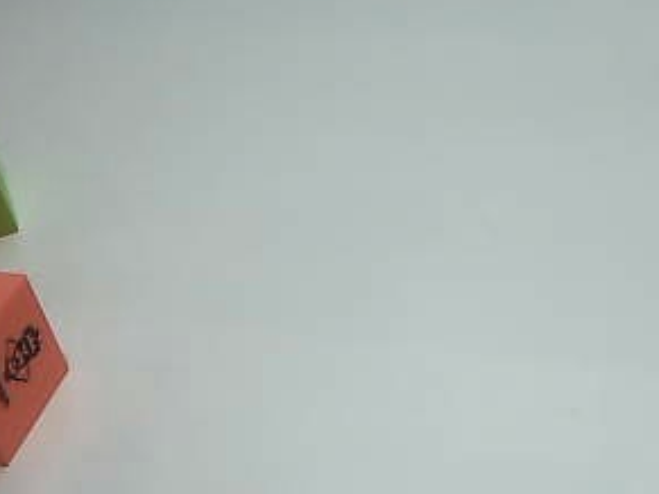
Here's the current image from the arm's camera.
Q1. hey which is further back, the point at (121, 5) or the point at (324, 443)
Use a full sentence.
A1. Of the two, the point at (121, 5) and the point at (324, 443), the farther is the point at (121, 5).

Q2. hey which is further back, the point at (268, 438) or the point at (356, 130)
Use a full sentence.
A2. Of the two, the point at (268, 438) and the point at (356, 130), the farther is the point at (356, 130).

Q3. hey which is further back, the point at (467, 189) or the point at (639, 50)
Use a full sentence.
A3. Of the two, the point at (467, 189) and the point at (639, 50), the farther is the point at (639, 50).

Q4. Tell me how far into the scene the point at (66, 361) sits, measured from the camera. Use a full sentence.
A4. Along the camera's viewing axis, the point at (66, 361) is 43 cm out.

